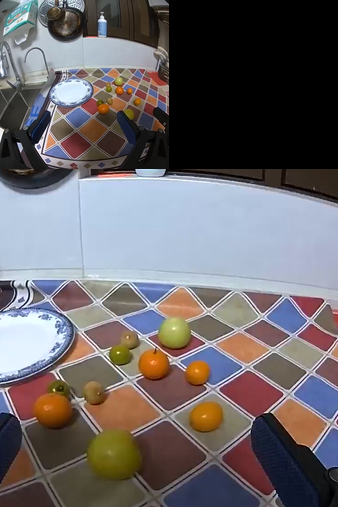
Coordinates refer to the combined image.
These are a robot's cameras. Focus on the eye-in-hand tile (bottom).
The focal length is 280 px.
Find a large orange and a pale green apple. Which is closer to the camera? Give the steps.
Large orange: pixel (53, 410), depth ≈ 28.4 cm
Pale green apple: pixel (174, 333), depth ≈ 41.4 cm
Compare the depths: 28.4 < 41.4
Answer: large orange
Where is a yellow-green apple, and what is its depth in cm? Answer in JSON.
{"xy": [114, 453], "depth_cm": 22.8}
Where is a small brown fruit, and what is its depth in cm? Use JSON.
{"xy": [94, 392], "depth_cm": 32.3}
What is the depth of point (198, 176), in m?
0.496
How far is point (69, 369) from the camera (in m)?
0.387
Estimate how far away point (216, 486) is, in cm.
23.4
